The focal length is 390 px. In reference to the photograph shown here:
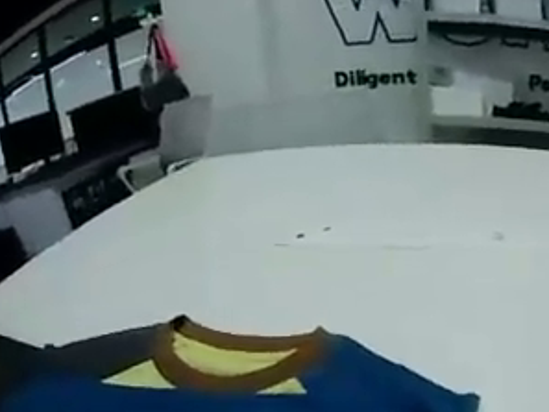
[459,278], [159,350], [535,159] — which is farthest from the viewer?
[535,159]

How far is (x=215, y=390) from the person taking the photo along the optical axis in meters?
0.224

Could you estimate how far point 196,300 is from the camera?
0.349m

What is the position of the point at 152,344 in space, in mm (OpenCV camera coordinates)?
(-99, 105, 286)

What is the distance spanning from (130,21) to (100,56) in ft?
1.521

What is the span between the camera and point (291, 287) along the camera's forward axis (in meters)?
0.343

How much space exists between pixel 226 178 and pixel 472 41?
2.131 meters

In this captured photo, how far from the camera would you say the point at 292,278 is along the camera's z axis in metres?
0.360

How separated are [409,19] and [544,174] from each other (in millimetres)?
2025

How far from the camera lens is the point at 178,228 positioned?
0.560m

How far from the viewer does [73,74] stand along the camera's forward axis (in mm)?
3504

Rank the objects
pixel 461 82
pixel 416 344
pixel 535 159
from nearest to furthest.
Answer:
pixel 416 344 → pixel 535 159 → pixel 461 82

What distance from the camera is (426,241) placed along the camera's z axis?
391mm

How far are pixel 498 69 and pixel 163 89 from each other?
213.4cm

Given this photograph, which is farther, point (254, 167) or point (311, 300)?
point (254, 167)

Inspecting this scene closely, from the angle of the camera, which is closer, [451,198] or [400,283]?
[400,283]

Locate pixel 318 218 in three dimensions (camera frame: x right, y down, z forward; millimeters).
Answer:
(57, 16, 498)

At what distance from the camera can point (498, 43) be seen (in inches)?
81.45

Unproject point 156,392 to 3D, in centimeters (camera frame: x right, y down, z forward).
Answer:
(-8.2, 12.0, 23.0)

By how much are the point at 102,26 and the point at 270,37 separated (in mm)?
1953

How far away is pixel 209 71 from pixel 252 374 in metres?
2.470

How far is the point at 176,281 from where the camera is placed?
0.394 metres
